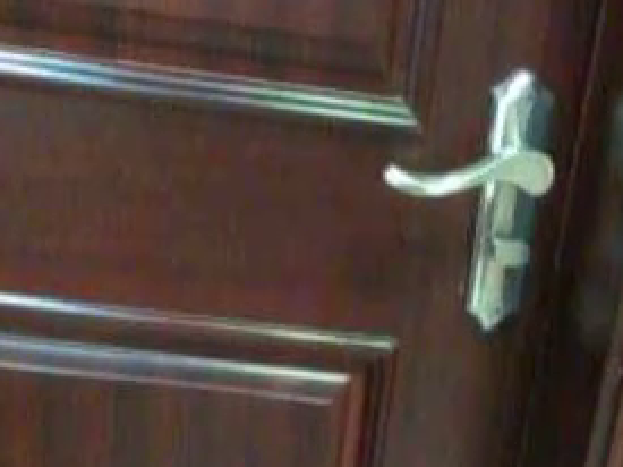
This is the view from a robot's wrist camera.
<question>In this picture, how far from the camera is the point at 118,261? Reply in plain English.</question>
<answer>Looking through the camera, the point at 118,261 is about 52.9 cm away.</answer>
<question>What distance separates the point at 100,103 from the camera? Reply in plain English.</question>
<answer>The point at 100,103 appears at a camera distance of 50.7 cm.</answer>
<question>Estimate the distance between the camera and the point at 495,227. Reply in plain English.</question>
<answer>Measured from the camera, the point at 495,227 is 53.8 cm away.</answer>
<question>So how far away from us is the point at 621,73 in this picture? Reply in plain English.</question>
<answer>In this image, the depth of the point at 621,73 is roughly 49.4 cm.</answer>
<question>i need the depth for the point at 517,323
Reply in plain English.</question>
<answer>The estimated depth of the point at 517,323 from the camera is 55.7 cm.</answer>
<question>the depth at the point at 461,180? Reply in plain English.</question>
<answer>The point at 461,180 lies at roughly 49.3 cm from the camera.</answer>
